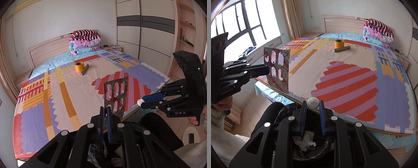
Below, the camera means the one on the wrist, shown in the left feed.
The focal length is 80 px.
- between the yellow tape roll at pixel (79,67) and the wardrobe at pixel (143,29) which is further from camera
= wardrobe
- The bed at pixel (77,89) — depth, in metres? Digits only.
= 0.314
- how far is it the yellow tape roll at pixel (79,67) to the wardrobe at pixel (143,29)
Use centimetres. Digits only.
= 187.5
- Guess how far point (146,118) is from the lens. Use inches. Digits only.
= 16.3
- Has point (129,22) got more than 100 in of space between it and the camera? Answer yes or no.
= No.
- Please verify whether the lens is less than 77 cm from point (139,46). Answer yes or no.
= No.
